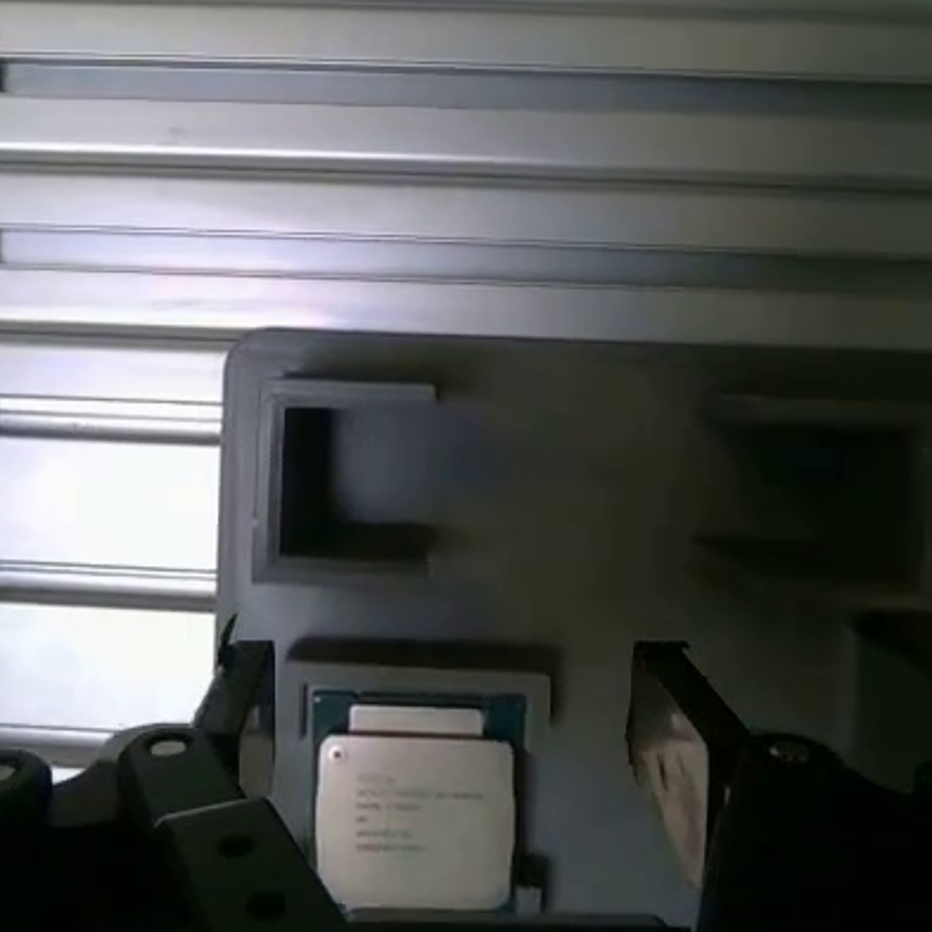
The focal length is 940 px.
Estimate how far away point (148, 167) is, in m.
0.219
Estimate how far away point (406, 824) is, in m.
0.199
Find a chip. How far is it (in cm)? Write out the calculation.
Position in the image: (413, 809)
Edge pixels: (316, 821), (515, 821)
Size in the image = 515 − 316 = 199 px
True size ≈ 4.2 cm
Distance from the camera = focal length × true size ÷ size in the image = 940 × 4.2 ÷ 199 = 19.8 cm
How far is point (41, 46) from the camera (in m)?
0.218
